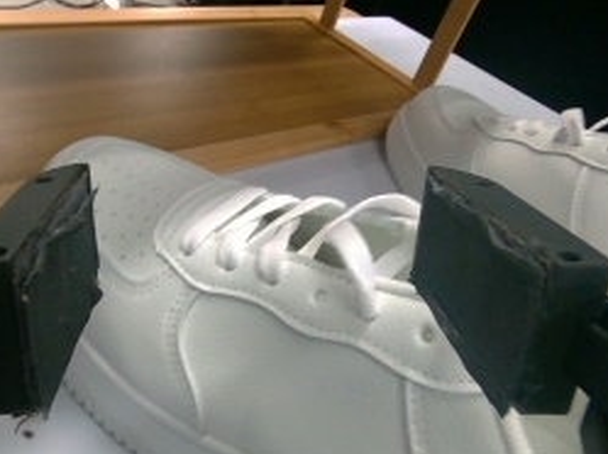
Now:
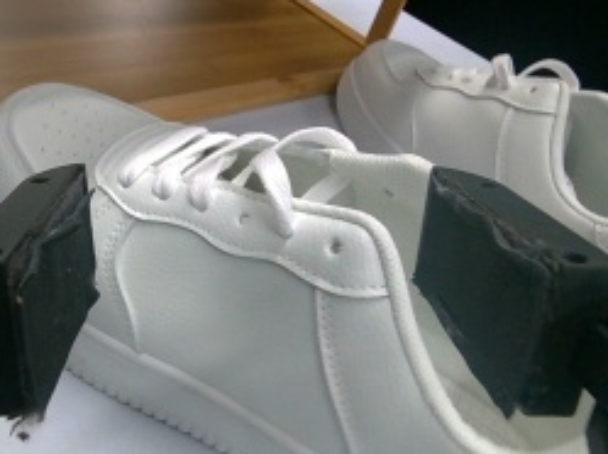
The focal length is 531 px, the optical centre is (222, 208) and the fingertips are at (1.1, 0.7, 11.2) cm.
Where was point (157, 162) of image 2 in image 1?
[218, 227]
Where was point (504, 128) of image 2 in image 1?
[578, 187]
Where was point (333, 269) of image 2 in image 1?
[425, 359]
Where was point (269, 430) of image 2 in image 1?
out of view
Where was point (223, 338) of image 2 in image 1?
[295, 422]
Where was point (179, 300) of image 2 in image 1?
[247, 379]
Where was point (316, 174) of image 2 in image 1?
[387, 243]
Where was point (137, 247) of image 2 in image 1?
[202, 322]
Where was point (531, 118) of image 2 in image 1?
out of view
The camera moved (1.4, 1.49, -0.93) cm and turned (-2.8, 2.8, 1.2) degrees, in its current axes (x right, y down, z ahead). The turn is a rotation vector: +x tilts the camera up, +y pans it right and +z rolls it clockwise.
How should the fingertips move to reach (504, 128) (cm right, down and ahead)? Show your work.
In image 1: (578, 187)
Lens distortion: small
Without the rotation = (578, 187) rotated by (2.8, -2.8, -1.2) degrees = (542, 155)
Disparity in x = 542 - 504 = 38 px
Pixels from centre = 542 - 222 = 320 px
Depth = (focal length * move right - pixels from centre * move ahead) / disparity = (531 * 1.4 - 320 * (-0.93)) / 38 = (743.4 - (-297.6)) / 38 = 1041 / 38 = 27.4 cm
Right of the camera ≈ 14.7 cm
Down from the camera ≈ -4.2 cm
Offset = (right, down, depth) - fingertips = (14.7, -4.2, 27.4) - (1.1, 0.7, 11.2) = (13.6, -4.9, 16.2) cm
Between the fingers? no
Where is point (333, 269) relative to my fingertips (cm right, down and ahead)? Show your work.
In image 1: (425, 359)
Lens distortion: small
Without the rotation = (425, 359) rotated by (2.8, -2.8, -1.2) degrees = (396, 325)
Disparity in x = 396 - 333 = 63 px
Pixels from centre = 396 - 222 = 174 px
Depth = (focal length * move right - pixels from centre * move ahead) / disparity = (531 * 1.4 - 174 * (-0.93)) / 63 = (743.4 - (-161.82)) / 63 = 905.22 / 63 = 14.4 cm
Right of the camera = (x - centre x) * depth / focal length = (333 - 222) * 14.4 / 531 = 3.0 cm
Down from the camera = (y - centre y) * depth / focal length = (269 - 208) * 14.4 / 531 = 1.7 cm
Offset = (right, down, depth) - fingertips = (3.0, 1.7, 14.4) - (1.1, 0.7, 11.2) = (1.9, 1.0, 3.2) cm
Between the fingers? no
